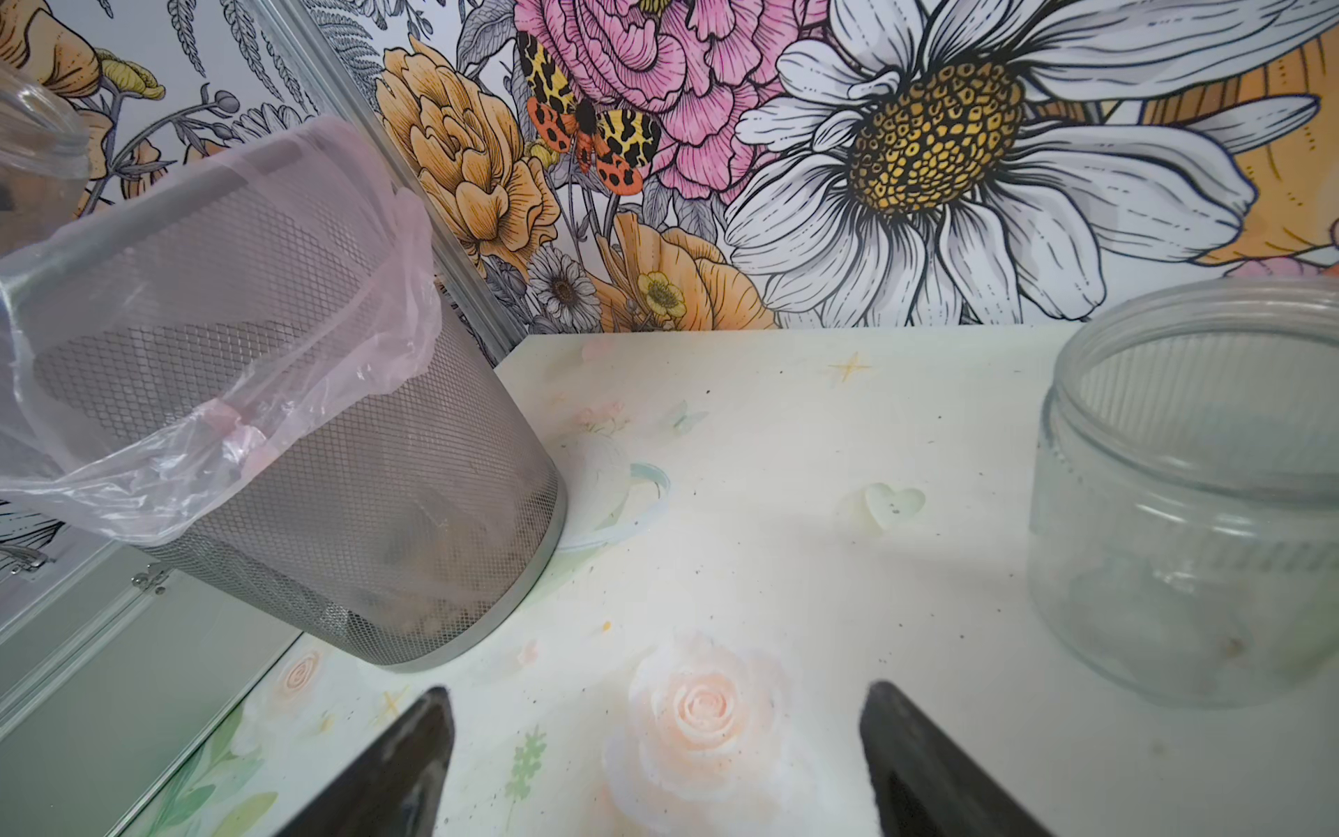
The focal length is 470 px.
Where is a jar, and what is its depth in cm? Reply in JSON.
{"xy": [1183, 553], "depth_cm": 12.3}
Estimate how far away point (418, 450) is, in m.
0.275
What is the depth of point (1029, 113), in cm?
27.5
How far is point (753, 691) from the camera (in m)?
0.248
